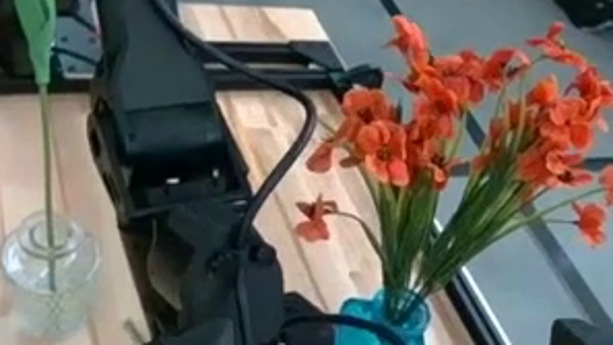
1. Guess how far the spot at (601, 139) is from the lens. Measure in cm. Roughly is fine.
263 cm
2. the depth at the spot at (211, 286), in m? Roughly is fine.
0.34 m
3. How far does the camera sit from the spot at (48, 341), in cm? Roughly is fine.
55 cm
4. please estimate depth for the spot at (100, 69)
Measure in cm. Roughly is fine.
41 cm
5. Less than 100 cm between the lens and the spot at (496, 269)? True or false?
false
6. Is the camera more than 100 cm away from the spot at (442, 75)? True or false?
false
